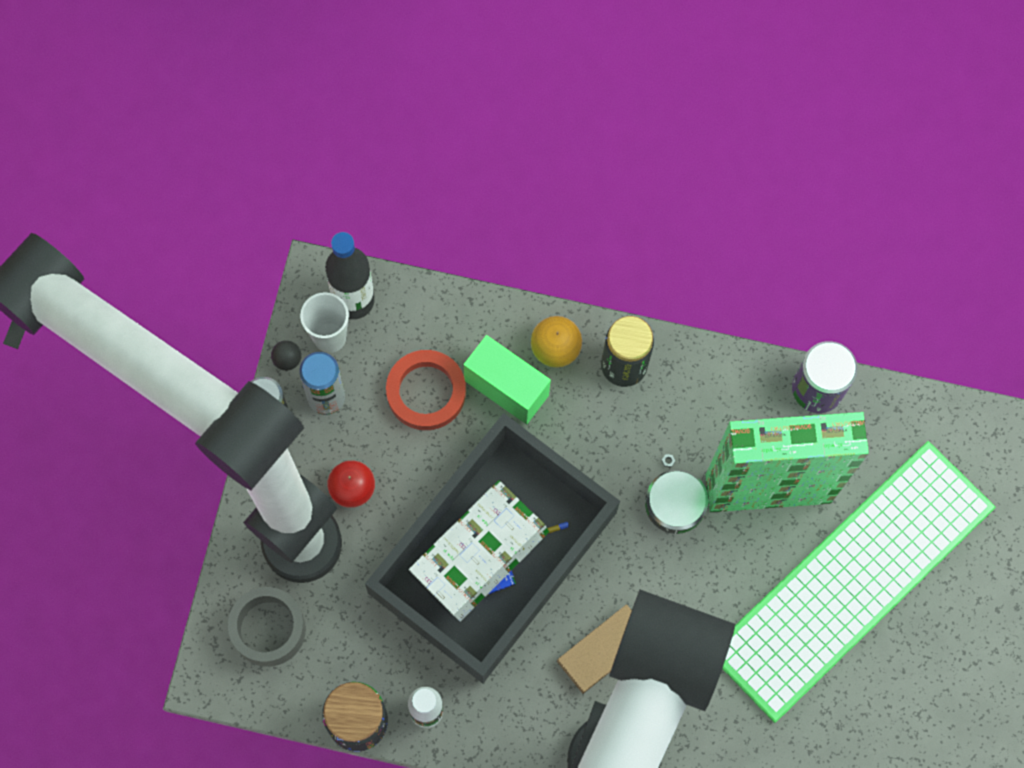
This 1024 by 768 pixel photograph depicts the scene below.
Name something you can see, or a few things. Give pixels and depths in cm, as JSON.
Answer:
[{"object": "keyboard", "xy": [852, 580], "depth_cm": 269.4}, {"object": "block", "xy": [506, 379], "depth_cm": 270.1}]

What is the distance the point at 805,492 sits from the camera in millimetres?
2656

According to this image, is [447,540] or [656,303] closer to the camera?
[447,540]

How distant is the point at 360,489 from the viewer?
2678 mm

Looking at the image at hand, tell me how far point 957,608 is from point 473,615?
26.10 inches

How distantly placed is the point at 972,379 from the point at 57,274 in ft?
6.121

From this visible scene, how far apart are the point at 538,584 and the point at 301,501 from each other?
0.426 metres

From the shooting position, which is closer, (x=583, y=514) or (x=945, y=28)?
(x=583, y=514)

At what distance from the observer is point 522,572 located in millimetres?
2701

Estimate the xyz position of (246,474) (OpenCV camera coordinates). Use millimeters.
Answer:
(-290, 99, 2154)

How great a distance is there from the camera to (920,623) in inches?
105.99

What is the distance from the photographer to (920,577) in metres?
2.696

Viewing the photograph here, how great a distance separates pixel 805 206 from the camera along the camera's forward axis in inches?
144.50

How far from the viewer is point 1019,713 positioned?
104.70 inches

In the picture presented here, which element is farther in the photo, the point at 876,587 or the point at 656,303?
the point at 656,303

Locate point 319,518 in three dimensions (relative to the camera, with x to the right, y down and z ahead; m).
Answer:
(-0.246, 0.172, 2.516)

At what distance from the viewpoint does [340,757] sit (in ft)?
11.058

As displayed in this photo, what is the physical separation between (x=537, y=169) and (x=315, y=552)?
124.5cm
